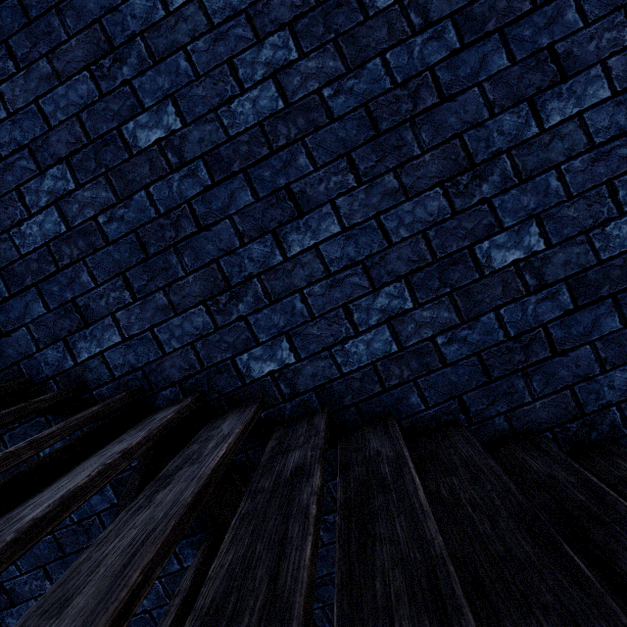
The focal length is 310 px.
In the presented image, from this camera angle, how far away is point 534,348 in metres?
1.73

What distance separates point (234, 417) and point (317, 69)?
76.3 inches

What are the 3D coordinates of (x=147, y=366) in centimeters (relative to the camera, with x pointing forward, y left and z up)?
(195, 103, -33)

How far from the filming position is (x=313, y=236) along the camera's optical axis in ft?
5.85

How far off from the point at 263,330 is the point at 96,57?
6.03ft

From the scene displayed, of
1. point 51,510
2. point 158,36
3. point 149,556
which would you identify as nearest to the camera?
point 149,556

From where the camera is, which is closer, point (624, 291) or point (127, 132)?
point (624, 291)

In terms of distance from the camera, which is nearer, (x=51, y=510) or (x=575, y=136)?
(x=51, y=510)

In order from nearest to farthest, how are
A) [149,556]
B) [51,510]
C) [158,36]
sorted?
[149,556], [51,510], [158,36]

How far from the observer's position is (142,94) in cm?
180

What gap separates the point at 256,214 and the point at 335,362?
98 cm

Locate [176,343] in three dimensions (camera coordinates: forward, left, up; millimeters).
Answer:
(1920, 837, -183)

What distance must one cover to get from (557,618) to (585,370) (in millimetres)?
1364

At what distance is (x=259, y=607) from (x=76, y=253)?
81.5 inches

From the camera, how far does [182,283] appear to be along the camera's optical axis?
1.88 meters

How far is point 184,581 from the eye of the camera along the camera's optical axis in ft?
5.53

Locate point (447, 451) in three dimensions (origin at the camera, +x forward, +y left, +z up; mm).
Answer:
(1571, -670, -690)

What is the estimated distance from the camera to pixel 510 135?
164cm

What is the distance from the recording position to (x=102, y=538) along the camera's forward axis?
1.00 m

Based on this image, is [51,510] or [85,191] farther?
[85,191]

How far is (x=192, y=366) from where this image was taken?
1.93 metres

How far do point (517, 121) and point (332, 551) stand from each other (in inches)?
105

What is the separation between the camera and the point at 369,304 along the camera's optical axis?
1.79 m
